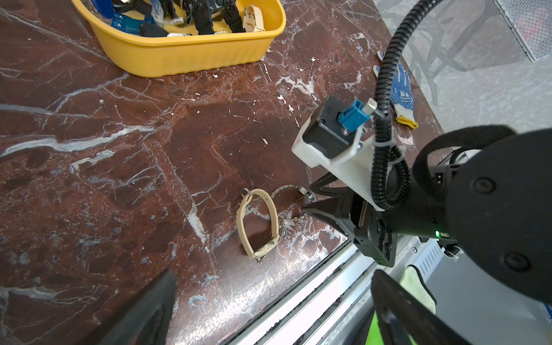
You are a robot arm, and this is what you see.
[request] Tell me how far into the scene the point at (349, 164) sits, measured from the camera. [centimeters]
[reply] 15
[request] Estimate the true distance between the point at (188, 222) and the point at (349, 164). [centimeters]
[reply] 17
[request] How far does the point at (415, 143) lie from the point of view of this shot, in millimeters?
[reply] 482
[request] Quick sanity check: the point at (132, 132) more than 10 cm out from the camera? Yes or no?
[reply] yes
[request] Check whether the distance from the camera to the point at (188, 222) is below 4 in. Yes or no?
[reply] no
